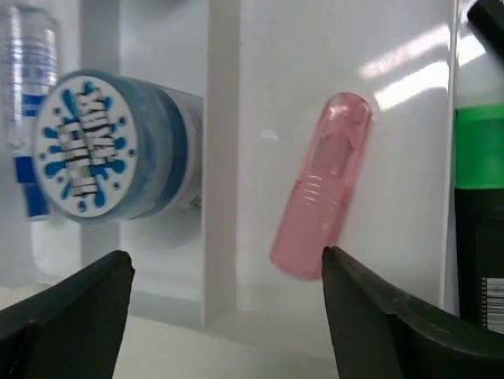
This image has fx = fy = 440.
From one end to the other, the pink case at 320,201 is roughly 9 cm.
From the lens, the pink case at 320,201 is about 20 cm away.
